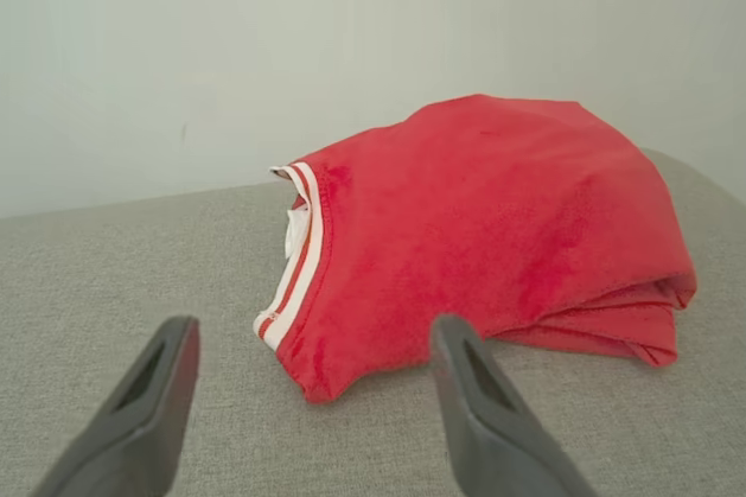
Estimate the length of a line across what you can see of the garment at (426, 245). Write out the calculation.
Physical size: about 18.6 cm
Endpoints: (288, 260), (675, 219)
Size in pixels = sqrt((675 - 288)^2 + (260 - 219)^2) = 389 px
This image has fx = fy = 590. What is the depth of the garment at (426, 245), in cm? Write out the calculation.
Depth = focal length * physical size / size in pixels = 590 * 18.6 / 389 = 28.2 cm
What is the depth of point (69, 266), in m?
0.379
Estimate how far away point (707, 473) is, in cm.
23.2
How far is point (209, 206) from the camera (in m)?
0.439
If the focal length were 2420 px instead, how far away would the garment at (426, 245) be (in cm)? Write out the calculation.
Depth = focal length * physical size / size in pixels = 2420 * 18.6 / 389 = 115.7 cm
